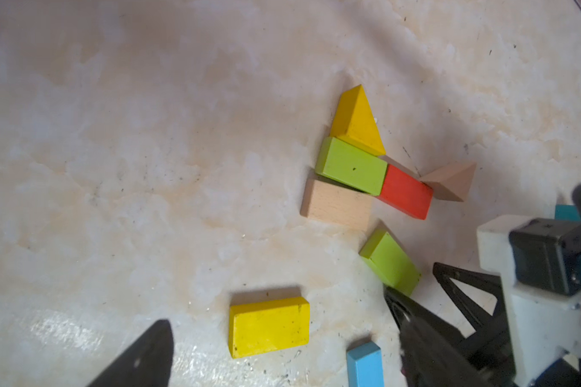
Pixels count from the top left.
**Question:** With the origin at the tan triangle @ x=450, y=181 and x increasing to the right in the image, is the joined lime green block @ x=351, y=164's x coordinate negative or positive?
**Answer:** negative

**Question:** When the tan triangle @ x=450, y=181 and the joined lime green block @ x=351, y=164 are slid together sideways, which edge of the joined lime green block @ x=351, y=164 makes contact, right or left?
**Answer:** right

